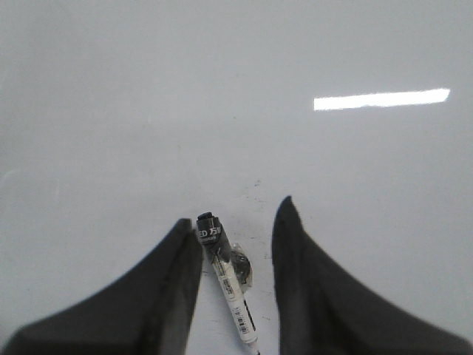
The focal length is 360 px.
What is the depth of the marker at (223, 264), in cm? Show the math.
Actual size ≈ 12.4 cm
Endpoints: (202, 214), (256, 341)
Apparent size = sqrt((256 - 202)^2 + (341 - 214)^2) = 138 px
Distance from the camera = focal length * actual size / apparent size = 360 * 12.4 / 138 = 32.3 cm
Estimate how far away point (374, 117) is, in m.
0.296
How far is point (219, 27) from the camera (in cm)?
30.5
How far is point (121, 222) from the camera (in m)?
0.335
